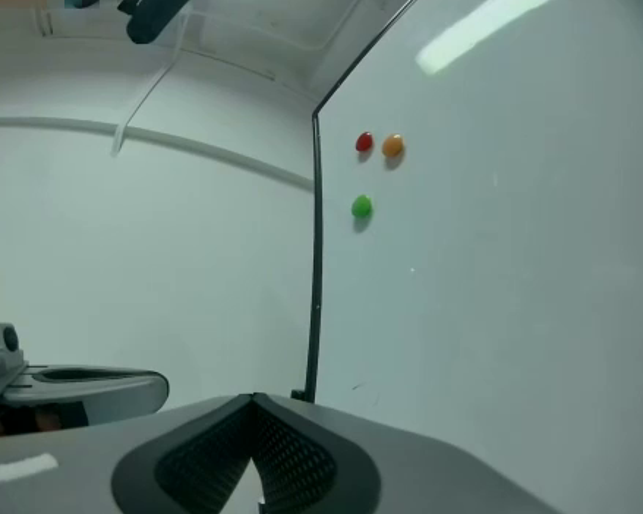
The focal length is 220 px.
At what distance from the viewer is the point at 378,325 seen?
212mm

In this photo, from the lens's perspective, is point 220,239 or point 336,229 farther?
point 220,239

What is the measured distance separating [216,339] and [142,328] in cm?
28.2

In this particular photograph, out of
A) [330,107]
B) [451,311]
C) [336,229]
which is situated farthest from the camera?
[330,107]

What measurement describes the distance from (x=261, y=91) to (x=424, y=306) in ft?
5.828

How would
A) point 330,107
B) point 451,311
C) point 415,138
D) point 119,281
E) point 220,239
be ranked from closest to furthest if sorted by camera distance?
point 451,311
point 415,138
point 330,107
point 119,281
point 220,239

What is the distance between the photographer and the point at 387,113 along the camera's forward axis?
28.0 centimetres

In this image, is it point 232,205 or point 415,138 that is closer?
point 415,138

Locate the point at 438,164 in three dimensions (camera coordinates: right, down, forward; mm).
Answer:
(113, -87, 205)

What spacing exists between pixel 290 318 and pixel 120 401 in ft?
2.921

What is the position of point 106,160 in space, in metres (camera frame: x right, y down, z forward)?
(-0.970, -0.513, 0.709)

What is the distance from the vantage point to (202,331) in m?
0.715

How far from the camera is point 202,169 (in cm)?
97.9

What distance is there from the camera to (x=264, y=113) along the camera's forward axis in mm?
1301

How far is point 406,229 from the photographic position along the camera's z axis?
0.220 m

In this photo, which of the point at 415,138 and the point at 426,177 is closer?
the point at 426,177

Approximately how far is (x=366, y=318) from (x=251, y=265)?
0.789m

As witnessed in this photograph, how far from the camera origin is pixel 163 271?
27.90 inches

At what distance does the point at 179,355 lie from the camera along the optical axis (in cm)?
63.4

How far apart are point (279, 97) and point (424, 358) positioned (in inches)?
71.75

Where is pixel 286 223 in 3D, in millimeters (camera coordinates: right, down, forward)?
(-175, -175, 1128)

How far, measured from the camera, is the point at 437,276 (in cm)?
18.1

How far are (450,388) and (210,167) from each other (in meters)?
1.214
